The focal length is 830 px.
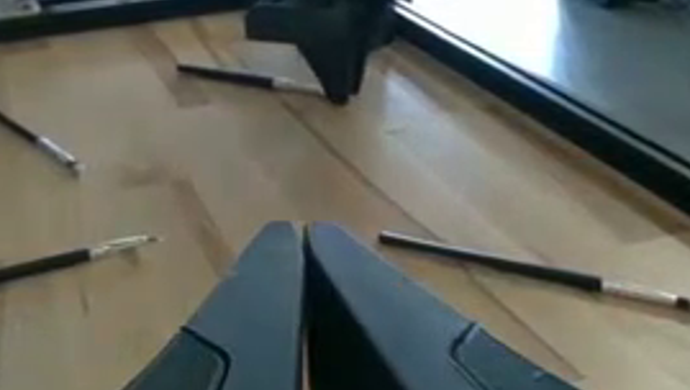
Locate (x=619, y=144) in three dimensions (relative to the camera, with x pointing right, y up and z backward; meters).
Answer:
(0.153, 0.029, -0.496)

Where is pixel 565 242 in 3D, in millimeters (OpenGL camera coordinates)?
(106, -22, -431)

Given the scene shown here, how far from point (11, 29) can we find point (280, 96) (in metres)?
0.268

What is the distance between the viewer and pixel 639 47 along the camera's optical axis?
3.073 m

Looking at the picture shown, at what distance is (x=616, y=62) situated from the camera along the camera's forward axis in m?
2.923

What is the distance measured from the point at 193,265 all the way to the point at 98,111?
0.205 meters

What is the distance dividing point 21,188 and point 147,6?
312mm

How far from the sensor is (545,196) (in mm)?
468

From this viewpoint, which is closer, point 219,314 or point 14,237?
point 219,314

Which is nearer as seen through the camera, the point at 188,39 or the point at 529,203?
the point at 529,203

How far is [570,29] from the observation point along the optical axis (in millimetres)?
3248

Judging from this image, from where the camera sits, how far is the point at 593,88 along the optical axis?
2.744m

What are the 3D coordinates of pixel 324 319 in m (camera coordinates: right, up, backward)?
(-0.002, -0.013, -0.088)

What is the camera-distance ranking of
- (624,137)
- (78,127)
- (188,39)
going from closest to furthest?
(624,137) < (78,127) < (188,39)

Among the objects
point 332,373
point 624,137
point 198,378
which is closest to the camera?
point 198,378

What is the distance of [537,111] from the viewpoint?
1.811ft

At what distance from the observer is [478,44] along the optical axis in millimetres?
622

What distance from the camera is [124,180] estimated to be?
47.4cm

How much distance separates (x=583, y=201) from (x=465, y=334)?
16.00 inches

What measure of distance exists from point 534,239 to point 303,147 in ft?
0.503

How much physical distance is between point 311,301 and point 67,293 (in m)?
0.318

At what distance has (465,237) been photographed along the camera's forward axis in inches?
17.02

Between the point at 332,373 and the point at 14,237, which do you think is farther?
the point at 14,237
